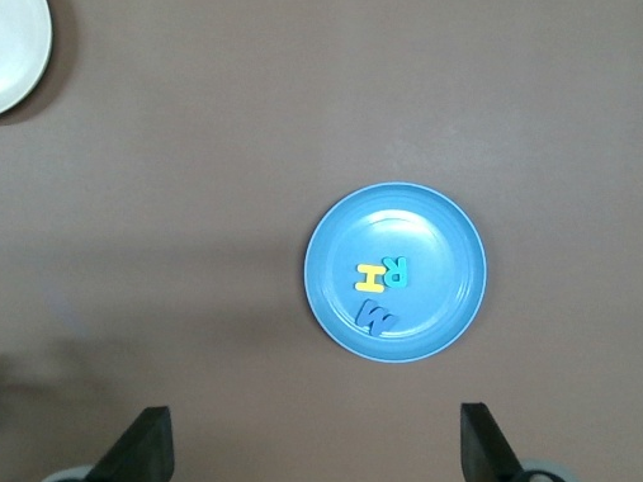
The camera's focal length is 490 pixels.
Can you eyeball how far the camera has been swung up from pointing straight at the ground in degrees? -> 6°
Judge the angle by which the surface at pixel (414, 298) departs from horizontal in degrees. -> 1°
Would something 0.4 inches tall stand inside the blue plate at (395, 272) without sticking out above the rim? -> yes
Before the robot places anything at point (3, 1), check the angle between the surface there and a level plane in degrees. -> 3°
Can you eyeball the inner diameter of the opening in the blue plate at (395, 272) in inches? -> 7.4 inches
